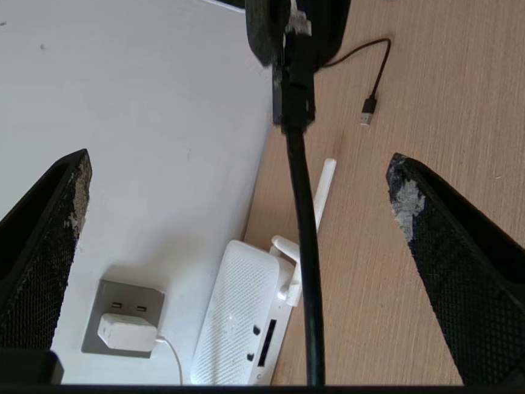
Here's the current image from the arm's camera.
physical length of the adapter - 2.8 inches
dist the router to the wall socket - 6.0 inches
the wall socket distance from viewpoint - 19.5 inches
